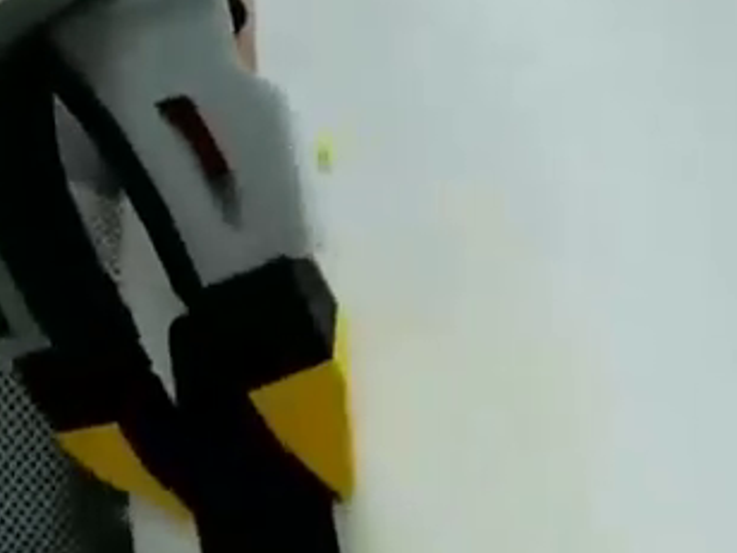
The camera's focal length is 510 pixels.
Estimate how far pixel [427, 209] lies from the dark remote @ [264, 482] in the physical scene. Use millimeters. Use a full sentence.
A string stretched from the dark remote @ [264, 482] to pixel [427, 209] would measure 92 millimetres.

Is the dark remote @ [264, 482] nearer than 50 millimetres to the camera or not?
no

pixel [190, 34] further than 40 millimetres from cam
yes

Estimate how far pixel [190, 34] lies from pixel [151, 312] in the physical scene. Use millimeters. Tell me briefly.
Pixel [151, 312] and pixel [190, 34] are 114 millimetres apart.

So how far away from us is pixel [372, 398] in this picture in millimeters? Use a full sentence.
As far as I can tell, pixel [372, 398] is 139 millimetres from the camera.

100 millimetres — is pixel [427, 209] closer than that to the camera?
no

